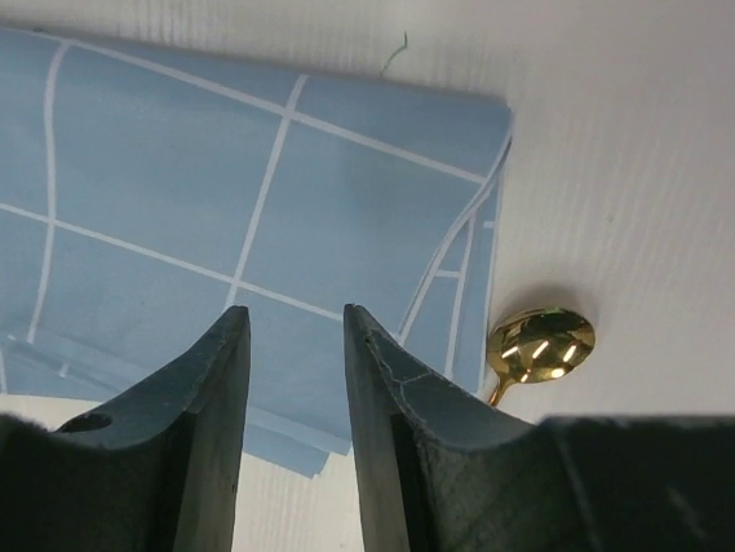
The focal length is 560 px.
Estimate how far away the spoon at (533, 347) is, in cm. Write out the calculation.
Real span: about 4.4 cm
Edges: (490, 366), (590, 323)
Span in pixels = sqrt((590 - 490)^2 + (366 - 323)^2) = 109 px
Distance from the camera = focal length * real span / span in pixels = 560 * 4.4 / 109 = 22.6 cm
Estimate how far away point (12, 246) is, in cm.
24.6
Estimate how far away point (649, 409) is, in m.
0.249
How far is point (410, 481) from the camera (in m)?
0.063
